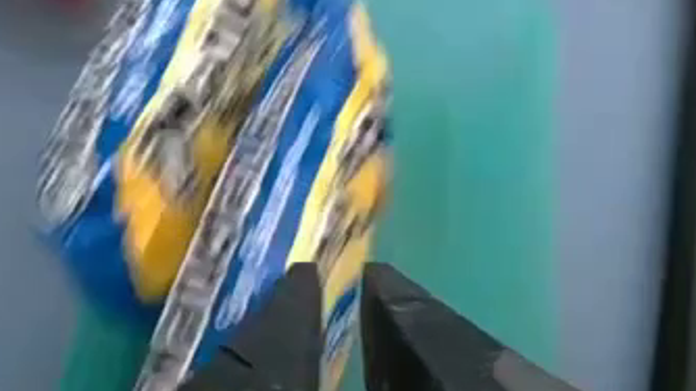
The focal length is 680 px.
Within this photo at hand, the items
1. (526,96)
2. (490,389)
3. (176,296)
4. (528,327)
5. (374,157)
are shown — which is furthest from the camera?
(526,96)

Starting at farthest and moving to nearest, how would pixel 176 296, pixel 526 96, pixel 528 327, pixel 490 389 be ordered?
pixel 526 96, pixel 528 327, pixel 176 296, pixel 490 389

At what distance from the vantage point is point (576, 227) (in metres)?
0.28

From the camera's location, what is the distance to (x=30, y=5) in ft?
0.84

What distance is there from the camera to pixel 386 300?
90 mm

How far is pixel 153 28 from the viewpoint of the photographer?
6.05 inches

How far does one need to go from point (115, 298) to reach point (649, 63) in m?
0.28

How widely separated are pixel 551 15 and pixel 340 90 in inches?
7.53

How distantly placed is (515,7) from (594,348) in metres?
0.15

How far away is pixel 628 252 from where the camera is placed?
287 millimetres

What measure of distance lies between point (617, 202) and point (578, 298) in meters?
0.05

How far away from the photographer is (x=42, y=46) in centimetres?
25.1

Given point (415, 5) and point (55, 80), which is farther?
point (415, 5)

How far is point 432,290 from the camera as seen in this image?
0.850 feet

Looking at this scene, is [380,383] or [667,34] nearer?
[380,383]

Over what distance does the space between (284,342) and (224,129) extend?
92 mm

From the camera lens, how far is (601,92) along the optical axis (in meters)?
0.31

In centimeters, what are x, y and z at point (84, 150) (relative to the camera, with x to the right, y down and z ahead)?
(-5.6, -1.0, 14.0)

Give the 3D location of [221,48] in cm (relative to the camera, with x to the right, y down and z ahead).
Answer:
(-3.0, -3.5, 15.8)

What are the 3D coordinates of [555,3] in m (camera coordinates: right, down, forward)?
(0.096, -0.090, 0.323)

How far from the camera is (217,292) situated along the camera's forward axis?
0.474 ft

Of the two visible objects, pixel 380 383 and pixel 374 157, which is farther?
pixel 374 157

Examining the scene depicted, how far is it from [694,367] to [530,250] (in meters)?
0.07
